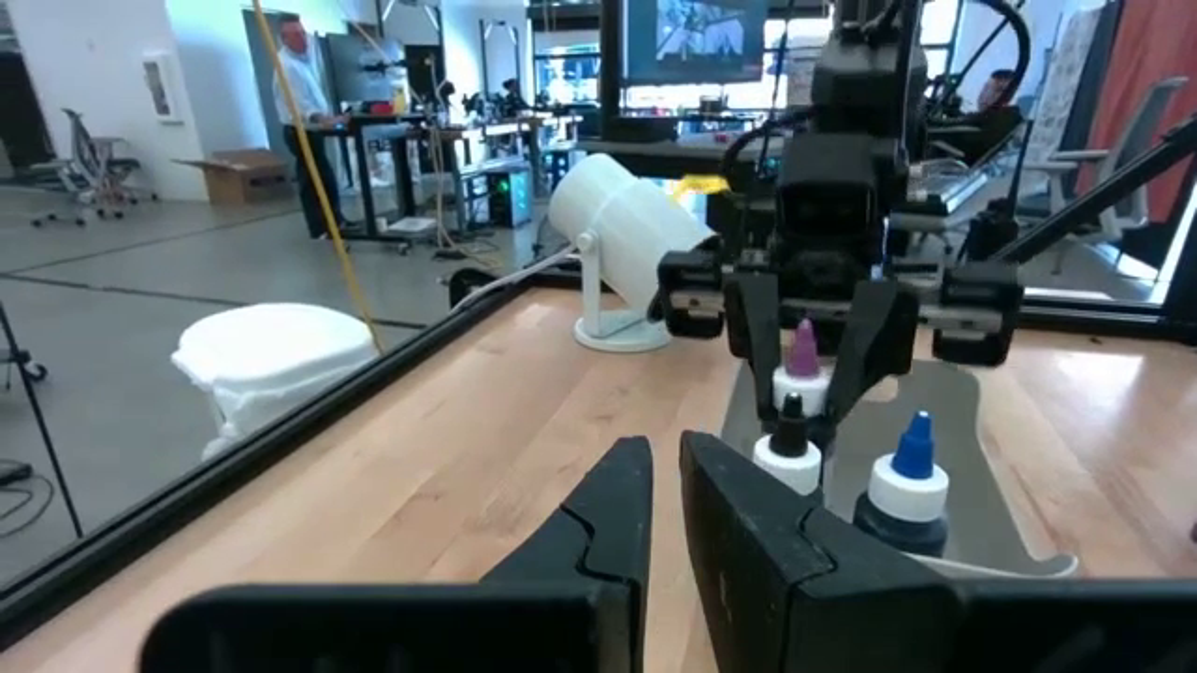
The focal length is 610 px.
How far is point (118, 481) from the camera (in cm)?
167.4
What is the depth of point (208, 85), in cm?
453.8
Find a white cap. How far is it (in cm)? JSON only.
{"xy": [911, 498], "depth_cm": 23.9}
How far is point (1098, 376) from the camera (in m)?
0.55
